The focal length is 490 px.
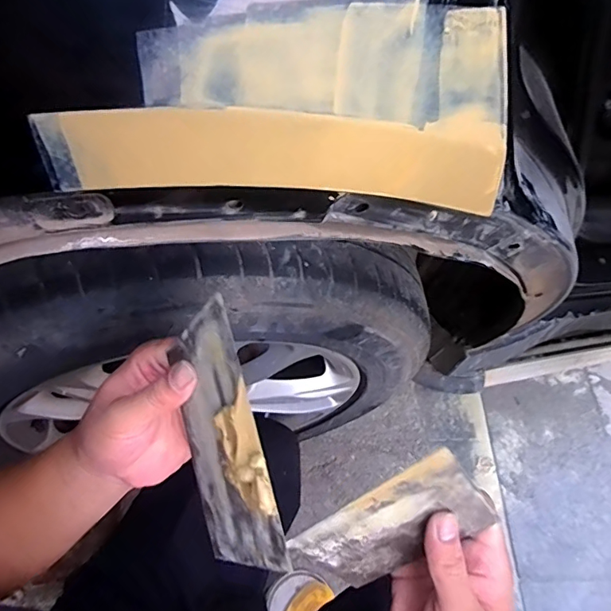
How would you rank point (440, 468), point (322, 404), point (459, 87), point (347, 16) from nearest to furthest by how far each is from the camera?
point (347, 16) → point (459, 87) → point (440, 468) → point (322, 404)

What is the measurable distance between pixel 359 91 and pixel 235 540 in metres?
0.25

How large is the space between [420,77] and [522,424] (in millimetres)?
1121

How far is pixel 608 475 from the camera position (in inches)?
44.15

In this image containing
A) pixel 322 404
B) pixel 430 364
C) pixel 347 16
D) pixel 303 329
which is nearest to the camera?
pixel 347 16

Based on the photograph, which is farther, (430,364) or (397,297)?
(430,364)

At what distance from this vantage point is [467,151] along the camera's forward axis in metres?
0.26

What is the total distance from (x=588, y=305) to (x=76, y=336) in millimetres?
753

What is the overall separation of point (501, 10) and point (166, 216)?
0.632ft

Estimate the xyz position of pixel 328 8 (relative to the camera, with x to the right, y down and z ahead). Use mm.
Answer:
(10, -121, 199)

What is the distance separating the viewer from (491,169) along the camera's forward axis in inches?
11.08

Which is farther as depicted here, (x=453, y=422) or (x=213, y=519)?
(x=453, y=422)

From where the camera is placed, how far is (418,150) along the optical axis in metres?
0.26

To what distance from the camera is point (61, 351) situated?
415 millimetres

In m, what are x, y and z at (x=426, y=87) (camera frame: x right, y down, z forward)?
(0.057, -0.103, 0.231)

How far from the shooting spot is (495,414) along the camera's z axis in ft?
3.85

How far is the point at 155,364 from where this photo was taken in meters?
0.32

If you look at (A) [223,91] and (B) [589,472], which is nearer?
(A) [223,91]

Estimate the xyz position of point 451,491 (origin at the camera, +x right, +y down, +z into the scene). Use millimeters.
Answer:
(89, 114, 300)

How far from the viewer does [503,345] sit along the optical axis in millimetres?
748

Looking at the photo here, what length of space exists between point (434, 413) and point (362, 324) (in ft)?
2.46

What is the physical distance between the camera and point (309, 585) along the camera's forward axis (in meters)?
0.82

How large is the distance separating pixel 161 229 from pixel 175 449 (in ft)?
0.53
